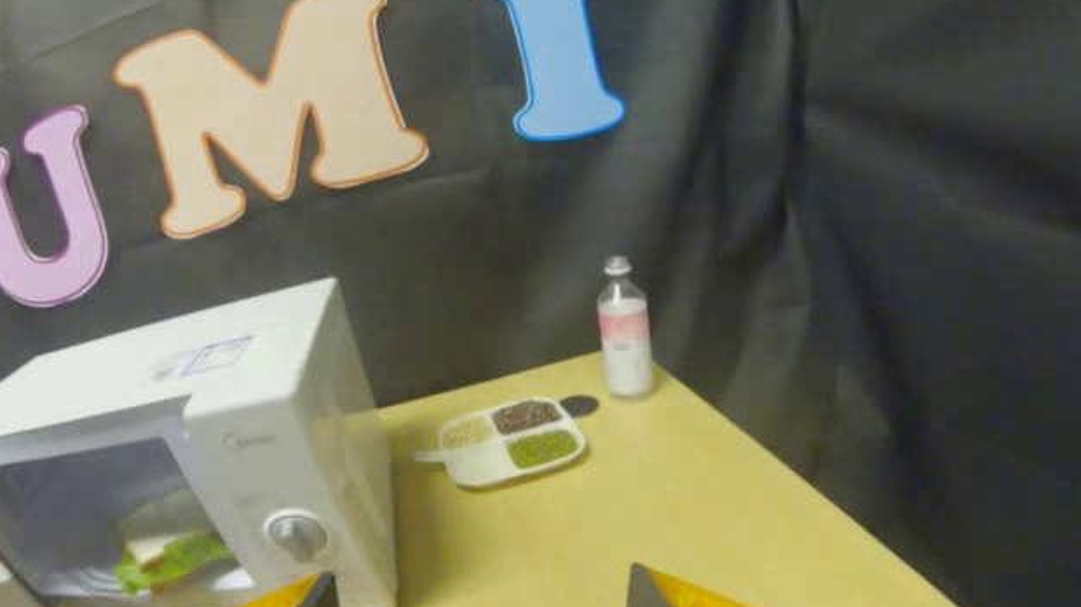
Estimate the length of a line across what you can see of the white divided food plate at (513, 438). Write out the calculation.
Actual size ≈ 16.4 cm
Opposite edges: (439, 461), (573, 424)
Size in the image = √((573 − 439)² + (461 − 424)²) = 139 px
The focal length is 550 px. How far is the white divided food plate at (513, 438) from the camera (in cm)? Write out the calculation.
Depth = focal length × actual size ÷ size in the image = 550 × 16.4 ÷ 139 = 64.9 cm
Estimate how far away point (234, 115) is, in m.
0.599
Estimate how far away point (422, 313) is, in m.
0.750
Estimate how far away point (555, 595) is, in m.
0.412
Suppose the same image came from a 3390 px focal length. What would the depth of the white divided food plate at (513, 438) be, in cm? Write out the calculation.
Depth = focal length × actual size ÷ size in the image = 3390 × 16.4 ÷ 139 = 400.0 cm
